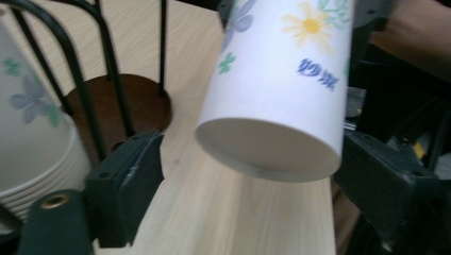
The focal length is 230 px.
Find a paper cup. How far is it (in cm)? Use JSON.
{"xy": [269, 129], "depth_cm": 7.0}
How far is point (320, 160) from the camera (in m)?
0.08
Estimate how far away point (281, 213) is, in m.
0.20
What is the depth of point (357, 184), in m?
0.08
